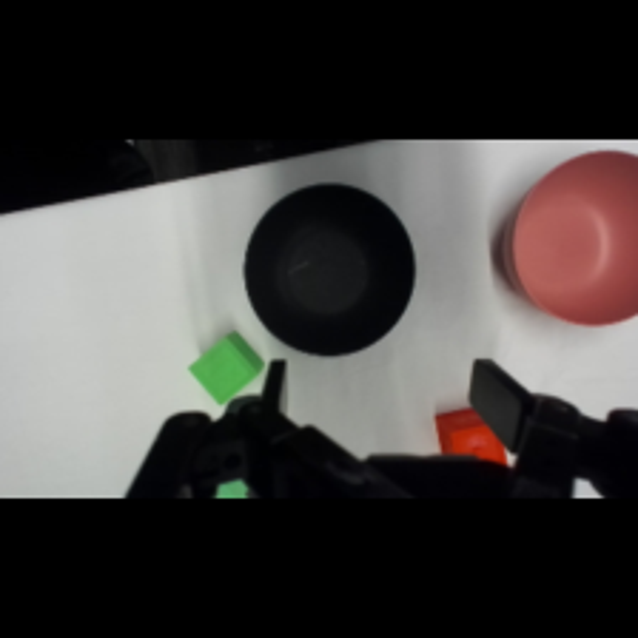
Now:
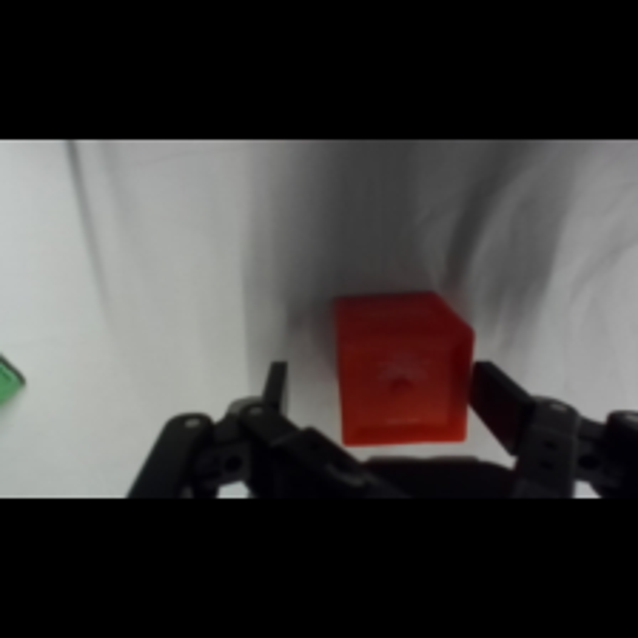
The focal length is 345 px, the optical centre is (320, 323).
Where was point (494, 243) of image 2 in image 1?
hidden
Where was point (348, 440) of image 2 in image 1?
hidden
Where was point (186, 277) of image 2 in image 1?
[368, 415]
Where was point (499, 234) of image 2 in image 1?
hidden
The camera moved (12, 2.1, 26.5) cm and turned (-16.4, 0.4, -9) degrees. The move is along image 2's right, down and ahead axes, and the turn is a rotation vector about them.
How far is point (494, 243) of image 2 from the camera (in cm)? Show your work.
Match in image 1: hidden, so can't triangulate
Depth by eye: about 17.2 cm
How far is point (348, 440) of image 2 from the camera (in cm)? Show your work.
Match in image 1: hidden, so can't triangulate
Depth by eye: about 16.0 cm
